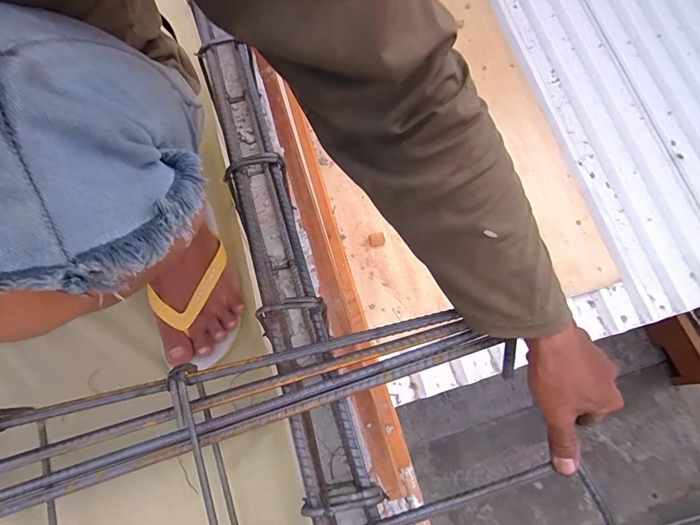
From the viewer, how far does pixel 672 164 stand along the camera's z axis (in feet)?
6.923

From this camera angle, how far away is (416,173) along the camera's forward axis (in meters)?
0.304

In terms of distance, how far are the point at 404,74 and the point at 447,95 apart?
0.182 feet

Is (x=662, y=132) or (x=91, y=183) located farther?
(x=662, y=132)

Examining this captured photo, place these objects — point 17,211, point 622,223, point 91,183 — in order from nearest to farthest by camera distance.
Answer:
point 17,211
point 91,183
point 622,223

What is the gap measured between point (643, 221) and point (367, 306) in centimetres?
148.8

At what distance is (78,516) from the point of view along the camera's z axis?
0.442 meters

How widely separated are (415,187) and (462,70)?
9.1cm

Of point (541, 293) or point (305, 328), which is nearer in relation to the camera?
point (541, 293)

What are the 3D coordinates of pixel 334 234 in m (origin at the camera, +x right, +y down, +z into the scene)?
(-0.064, -0.116, 1.622)

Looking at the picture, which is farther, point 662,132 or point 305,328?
point 662,132

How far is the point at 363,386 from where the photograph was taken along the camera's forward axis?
39.1 centimetres

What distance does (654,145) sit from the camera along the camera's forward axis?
2137 millimetres

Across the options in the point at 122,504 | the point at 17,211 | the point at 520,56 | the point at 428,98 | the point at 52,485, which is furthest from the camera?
the point at 520,56

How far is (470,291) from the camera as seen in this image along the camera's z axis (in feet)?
1.139

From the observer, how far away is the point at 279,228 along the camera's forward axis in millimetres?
769

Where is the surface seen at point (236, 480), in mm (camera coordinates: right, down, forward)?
(-129, 248, 452)

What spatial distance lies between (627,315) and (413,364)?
178.4 centimetres

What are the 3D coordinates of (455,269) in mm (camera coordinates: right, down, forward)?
(93, 6, 342)

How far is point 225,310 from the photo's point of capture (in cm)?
48.5

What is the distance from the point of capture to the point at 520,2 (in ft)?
7.255

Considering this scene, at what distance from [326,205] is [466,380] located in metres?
0.909

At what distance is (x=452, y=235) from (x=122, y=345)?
423 millimetres
